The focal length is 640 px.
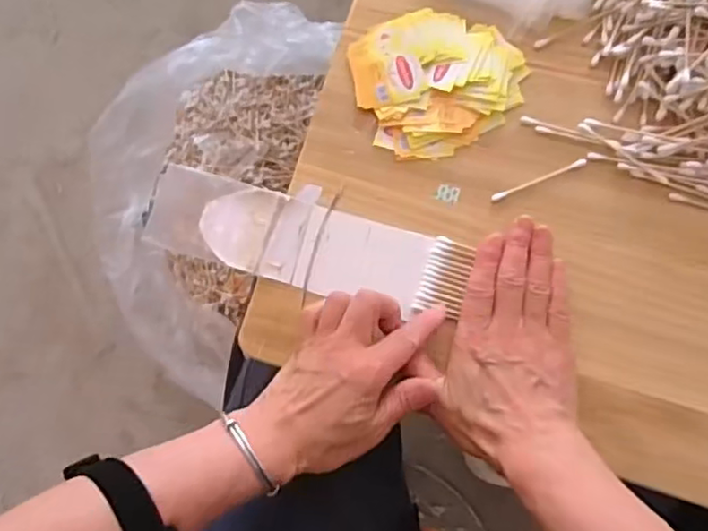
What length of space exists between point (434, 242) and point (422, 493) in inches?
22.09

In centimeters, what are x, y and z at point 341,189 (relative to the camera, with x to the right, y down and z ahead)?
(-1.0, -5.5, 46.8)

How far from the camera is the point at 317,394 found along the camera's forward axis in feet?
1.280

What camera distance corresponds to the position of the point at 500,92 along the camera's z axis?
46.4 centimetres

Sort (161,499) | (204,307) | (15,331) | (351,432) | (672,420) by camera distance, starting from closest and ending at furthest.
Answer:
1. (161,499)
2. (351,432)
3. (672,420)
4. (204,307)
5. (15,331)

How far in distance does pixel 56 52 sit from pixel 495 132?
931 mm

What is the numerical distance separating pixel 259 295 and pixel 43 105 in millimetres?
838

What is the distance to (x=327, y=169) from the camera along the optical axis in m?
0.470

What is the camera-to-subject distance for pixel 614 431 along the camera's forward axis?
1.390 ft

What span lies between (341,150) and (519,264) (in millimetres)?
152

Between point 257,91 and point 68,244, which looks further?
point 68,244

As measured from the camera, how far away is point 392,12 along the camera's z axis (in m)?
0.486

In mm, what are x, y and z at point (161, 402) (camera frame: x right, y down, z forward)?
(-301, 215, 974)

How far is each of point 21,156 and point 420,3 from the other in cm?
86.0

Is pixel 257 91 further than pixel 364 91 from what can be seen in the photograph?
Yes

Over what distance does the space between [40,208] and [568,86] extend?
0.918 meters

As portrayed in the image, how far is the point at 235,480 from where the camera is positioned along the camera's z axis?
0.356m

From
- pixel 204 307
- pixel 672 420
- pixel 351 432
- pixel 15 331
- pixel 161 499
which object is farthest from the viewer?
pixel 15 331

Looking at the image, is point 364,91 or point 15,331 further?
point 15,331

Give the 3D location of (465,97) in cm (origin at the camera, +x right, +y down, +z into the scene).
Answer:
(8.0, -12.1, 46.5)

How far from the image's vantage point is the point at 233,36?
2.393ft

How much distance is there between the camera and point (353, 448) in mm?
393

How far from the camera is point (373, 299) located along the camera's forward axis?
41.2cm
